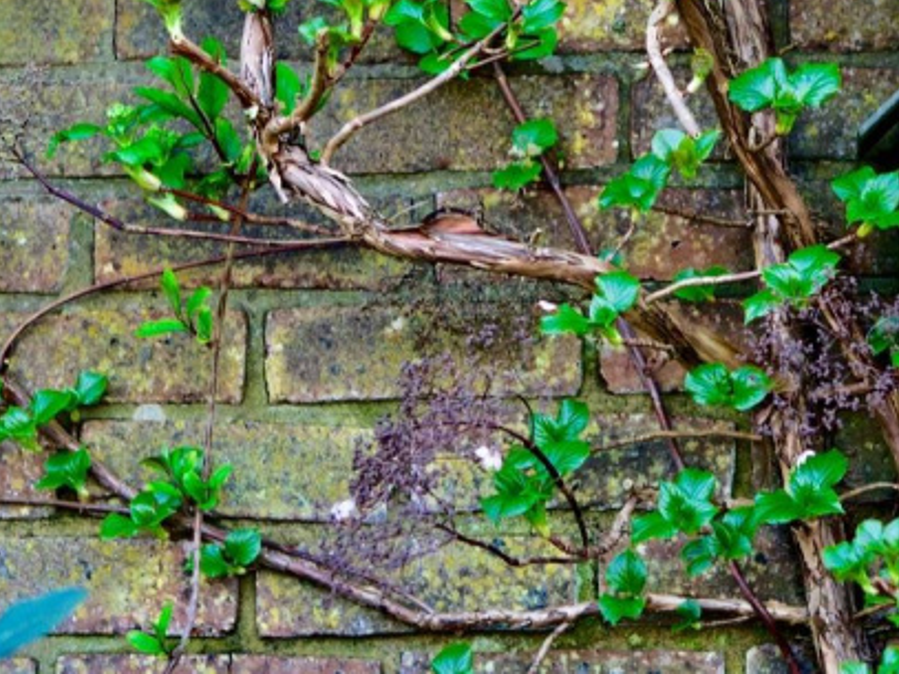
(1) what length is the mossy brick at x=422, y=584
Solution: roughly 0.21 meters
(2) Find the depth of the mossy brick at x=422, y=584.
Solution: roughly 1.59 meters
